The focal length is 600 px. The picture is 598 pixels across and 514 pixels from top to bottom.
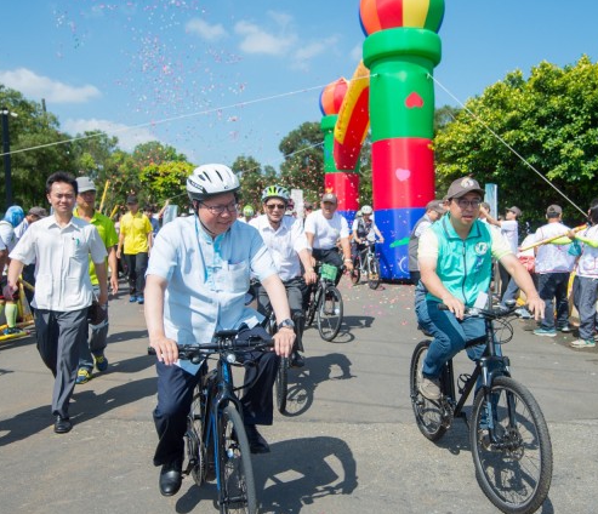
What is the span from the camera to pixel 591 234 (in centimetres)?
761

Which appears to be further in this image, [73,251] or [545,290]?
[545,290]

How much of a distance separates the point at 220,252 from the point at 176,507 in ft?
5.04

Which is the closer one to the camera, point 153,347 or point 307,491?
point 153,347

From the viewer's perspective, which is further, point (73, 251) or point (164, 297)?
point (73, 251)

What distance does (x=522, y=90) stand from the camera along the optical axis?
15.9m

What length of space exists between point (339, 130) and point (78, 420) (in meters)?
15.6

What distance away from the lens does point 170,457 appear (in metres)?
3.48

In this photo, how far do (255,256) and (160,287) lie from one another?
57cm

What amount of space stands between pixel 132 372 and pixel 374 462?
11.7 feet

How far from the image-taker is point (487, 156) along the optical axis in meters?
16.1

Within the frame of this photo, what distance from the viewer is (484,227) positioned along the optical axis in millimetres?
4080

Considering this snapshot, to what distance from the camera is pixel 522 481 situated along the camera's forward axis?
132 inches

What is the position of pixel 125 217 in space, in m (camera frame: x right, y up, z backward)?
(-3.52, 0.79, -12.30)

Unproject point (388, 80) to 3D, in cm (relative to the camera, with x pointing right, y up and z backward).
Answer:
(218, 425, -1446)

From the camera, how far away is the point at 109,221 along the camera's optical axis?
767cm

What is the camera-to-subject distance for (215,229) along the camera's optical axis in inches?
129

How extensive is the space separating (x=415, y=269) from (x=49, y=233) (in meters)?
3.19

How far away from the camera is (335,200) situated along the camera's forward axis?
8.04 m

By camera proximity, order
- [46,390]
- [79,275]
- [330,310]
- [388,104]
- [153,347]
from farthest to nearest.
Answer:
1. [388,104]
2. [330,310]
3. [46,390]
4. [79,275]
5. [153,347]

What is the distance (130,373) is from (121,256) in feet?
32.6

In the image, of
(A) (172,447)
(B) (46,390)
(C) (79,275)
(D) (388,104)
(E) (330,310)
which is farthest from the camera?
(D) (388,104)

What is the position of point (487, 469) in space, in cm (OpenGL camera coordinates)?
(114, -129, -353)
